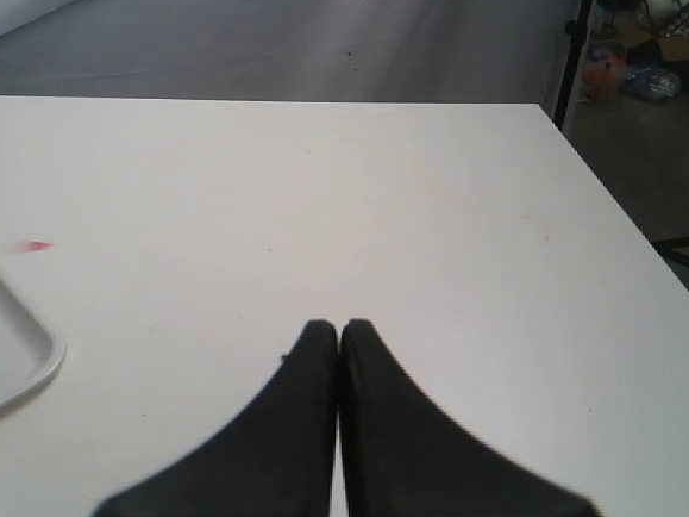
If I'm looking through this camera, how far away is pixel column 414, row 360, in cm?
39.5 cm or so.

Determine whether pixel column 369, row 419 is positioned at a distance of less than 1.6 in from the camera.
nope

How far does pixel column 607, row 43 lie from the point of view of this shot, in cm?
Approximately 262.5 cm.

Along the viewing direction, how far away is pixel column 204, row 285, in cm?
Roughly 44.1 cm.

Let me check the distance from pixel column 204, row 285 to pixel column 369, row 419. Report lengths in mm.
Estimated: 377 mm.

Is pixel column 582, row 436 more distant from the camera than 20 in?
nope

